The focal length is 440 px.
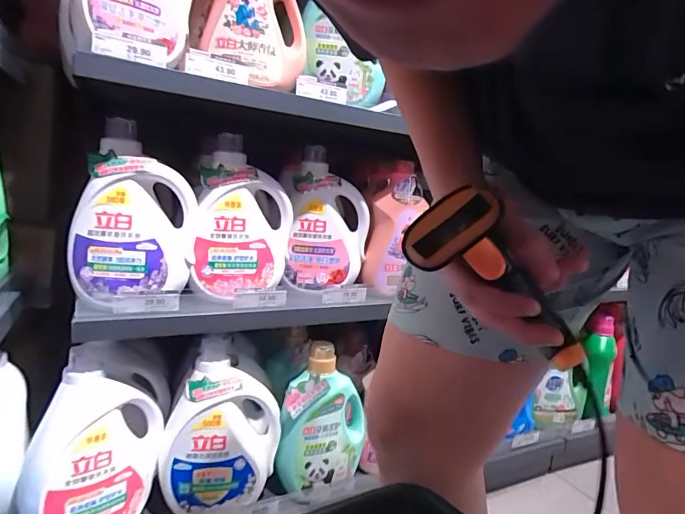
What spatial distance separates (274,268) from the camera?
87.4 centimetres

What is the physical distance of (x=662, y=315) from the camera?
1.090 ft

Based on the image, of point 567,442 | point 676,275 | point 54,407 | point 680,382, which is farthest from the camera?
point 567,442

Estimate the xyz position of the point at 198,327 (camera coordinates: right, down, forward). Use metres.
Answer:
(-0.267, 0.131, 0.826)

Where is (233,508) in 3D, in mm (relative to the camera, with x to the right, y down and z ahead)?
(-203, 470, 828)

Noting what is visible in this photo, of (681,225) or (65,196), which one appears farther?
(65,196)

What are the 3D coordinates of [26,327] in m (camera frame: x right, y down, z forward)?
(-0.600, 0.134, 0.851)

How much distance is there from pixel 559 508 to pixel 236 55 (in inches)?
54.40

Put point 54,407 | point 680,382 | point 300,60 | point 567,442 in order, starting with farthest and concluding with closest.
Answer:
point 567,442, point 300,60, point 54,407, point 680,382

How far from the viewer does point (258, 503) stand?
0.85m

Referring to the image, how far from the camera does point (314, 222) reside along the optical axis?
93.1 centimetres

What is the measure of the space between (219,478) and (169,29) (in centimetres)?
78.8

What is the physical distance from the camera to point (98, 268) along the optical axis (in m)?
0.74

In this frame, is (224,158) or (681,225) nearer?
(681,225)

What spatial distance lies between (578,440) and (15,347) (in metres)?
1.40

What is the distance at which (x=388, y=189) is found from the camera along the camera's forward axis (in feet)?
3.20

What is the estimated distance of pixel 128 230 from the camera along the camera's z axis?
744mm

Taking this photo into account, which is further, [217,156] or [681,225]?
[217,156]

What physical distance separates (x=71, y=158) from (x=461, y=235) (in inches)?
40.57

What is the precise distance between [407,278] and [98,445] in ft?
1.95

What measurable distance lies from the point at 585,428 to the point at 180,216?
4.072 feet

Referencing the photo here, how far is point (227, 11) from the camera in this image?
77.1 cm

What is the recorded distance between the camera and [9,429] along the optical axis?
0.77 metres
